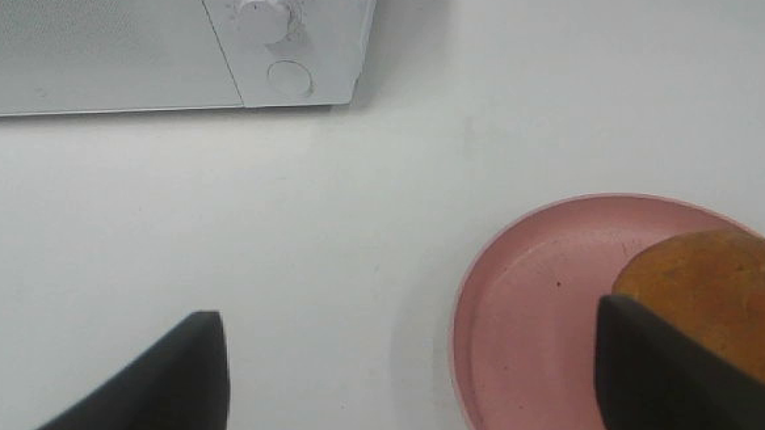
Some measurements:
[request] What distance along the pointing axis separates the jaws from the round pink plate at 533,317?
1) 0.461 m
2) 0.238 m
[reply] 2
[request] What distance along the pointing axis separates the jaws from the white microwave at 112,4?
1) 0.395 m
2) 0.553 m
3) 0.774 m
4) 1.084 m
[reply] 1
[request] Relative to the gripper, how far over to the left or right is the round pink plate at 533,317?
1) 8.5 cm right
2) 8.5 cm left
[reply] 1
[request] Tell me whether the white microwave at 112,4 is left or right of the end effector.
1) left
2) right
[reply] 1
